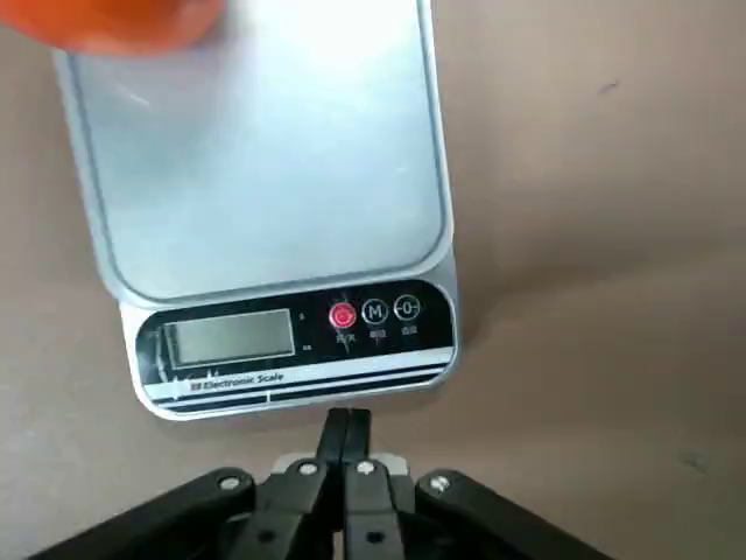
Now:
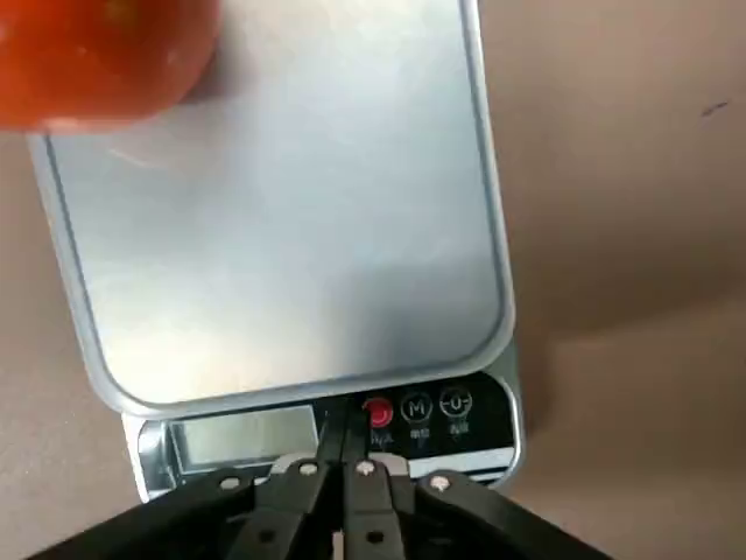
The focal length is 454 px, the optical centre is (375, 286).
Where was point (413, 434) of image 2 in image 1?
[371, 334]
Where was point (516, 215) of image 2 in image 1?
[458, 160]
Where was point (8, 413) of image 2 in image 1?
[11, 326]
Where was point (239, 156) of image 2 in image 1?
[233, 93]
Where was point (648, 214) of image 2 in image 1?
[562, 162]
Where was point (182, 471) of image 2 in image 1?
[174, 367]
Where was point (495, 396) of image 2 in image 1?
[438, 301]
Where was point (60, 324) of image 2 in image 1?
[62, 246]
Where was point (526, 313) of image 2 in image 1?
[465, 241]
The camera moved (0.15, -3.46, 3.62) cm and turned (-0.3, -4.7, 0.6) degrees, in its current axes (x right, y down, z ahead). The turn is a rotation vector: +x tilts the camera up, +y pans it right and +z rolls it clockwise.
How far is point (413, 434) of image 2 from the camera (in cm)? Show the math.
Match in image 1: (371, 334)
Lens distortion: small
Without the rotation = (371, 334) rotated by (0.3, 4.7, -0.6) degrees = (409, 332)
Shift in y = 332 - 434 = -102 px
Pixels from centre = 332 - 286 = 46 px
Depth = (focal length * move down - pixels from centre * move ahead) / shift = (454 * (-3.46) - 46 * 3.62) / (-102) = (-1570.84 - 166.52) / (-102) = -1737.36 / (-102) = 17.0 cm
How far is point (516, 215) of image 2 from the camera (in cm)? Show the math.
Match in image 1: (458, 160)
Lens distortion: small
Without the rotation = (458, 160) rotated by (0.3, 4.7, -0.6) degrees = (496, 154)
Shift in y = 154 - 215 = -61 px
Pixels from centre = 154 - 286 = -132 px
Depth = (focal length * move down - pixels from centre * move ahead) / shift = (454 * (-3.46) - (-132) * 3.62) / (-61) = (-1570.84 - (-477.84)) / (-61) = -1093 / (-61) = 17.9 cm
